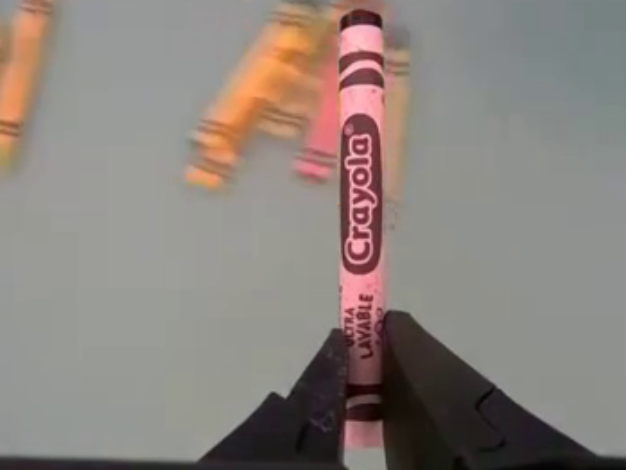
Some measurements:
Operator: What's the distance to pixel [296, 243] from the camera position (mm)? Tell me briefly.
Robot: The depth of pixel [296, 243] is 257 mm.
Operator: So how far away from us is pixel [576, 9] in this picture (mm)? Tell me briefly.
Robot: Along the camera's viewing axis, pixel [576, 9] is 266 mm out.
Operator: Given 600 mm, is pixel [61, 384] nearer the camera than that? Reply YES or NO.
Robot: YES
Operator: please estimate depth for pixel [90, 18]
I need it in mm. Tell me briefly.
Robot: From the viewpoint of this photo, pixel [90, 18] is 272 mm away.
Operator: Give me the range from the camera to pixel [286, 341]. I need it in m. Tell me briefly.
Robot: The distance between the lens and pixel [286, 341] is 0.251 m.
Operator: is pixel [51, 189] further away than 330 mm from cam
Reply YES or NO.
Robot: NO
